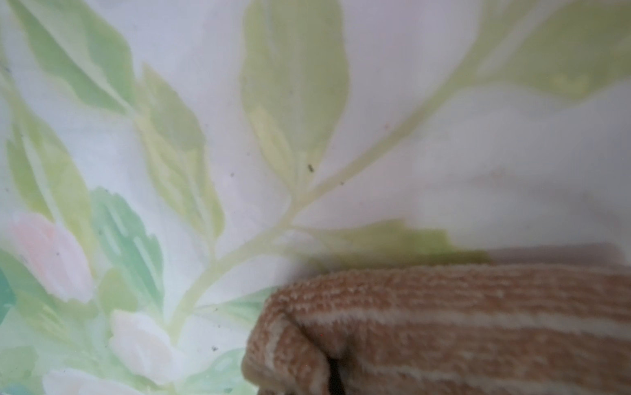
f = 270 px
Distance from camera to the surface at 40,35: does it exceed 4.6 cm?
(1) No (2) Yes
2
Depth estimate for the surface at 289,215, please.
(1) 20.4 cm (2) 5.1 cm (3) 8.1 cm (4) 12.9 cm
3
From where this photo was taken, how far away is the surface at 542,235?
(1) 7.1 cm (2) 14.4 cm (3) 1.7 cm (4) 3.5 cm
1
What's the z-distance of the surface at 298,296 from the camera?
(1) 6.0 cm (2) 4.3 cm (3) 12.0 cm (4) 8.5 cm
4
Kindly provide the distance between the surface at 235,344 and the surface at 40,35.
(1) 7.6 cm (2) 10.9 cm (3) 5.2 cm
2
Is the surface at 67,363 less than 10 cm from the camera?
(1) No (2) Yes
1
